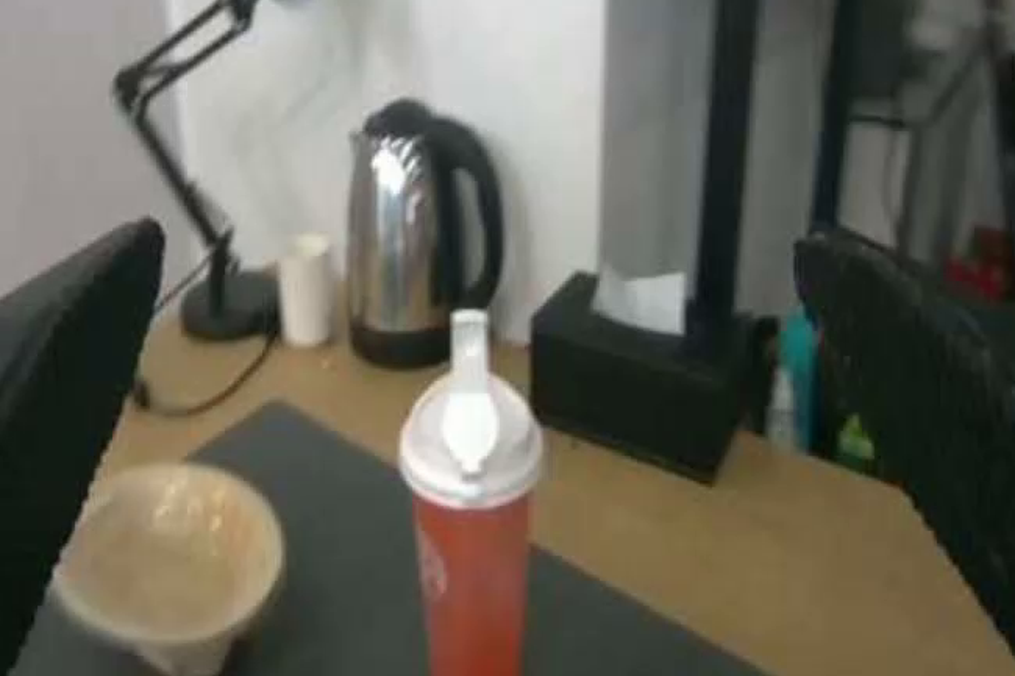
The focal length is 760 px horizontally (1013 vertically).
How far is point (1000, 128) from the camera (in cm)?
216.7
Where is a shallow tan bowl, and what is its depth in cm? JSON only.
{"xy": [170, 569], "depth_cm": 62.9}
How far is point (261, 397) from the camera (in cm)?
89.9
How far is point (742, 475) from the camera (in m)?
0.75
